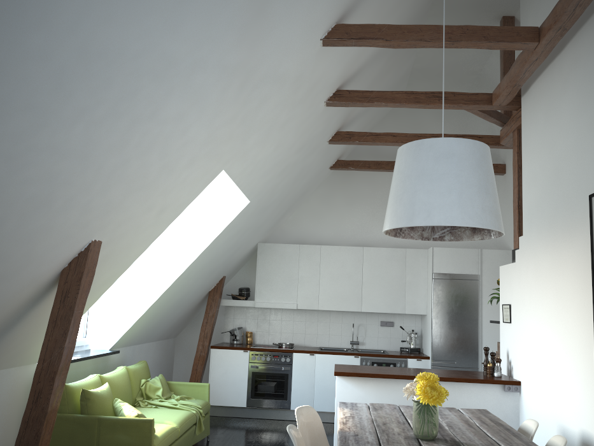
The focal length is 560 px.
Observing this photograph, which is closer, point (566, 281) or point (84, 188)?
point (84, 188)

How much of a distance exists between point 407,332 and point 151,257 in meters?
3.82

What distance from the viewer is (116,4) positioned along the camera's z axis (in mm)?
2271

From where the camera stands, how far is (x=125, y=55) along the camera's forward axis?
2558 mm

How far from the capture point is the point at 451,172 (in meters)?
3.06

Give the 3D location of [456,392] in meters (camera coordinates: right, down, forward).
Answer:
(1.45, 1.55, 5.12)

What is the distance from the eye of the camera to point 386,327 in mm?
8206

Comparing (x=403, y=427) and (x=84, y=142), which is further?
(x=403, y=427)

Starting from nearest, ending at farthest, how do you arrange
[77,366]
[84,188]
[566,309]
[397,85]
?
1. [84,188]
2. [566,309]
3. [77,366]
4. [397,85]

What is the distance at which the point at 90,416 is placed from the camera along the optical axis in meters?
4.30

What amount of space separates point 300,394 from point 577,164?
15.7 feet

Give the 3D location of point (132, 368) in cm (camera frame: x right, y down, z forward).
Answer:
(-168, 149, 580)

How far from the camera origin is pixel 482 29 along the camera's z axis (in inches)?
165

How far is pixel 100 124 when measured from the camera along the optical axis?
281 centimetres

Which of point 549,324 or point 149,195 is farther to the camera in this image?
point 549,324

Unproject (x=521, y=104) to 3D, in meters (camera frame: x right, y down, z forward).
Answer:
(2.13, -1.12, 5.31)

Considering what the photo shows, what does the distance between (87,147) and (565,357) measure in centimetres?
352

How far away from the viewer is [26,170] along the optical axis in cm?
261

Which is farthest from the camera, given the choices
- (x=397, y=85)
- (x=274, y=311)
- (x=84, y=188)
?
(x=274, y=311)

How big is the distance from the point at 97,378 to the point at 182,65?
123 inches

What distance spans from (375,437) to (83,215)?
2.12 m

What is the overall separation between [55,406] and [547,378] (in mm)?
3599

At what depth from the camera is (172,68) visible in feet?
9.65
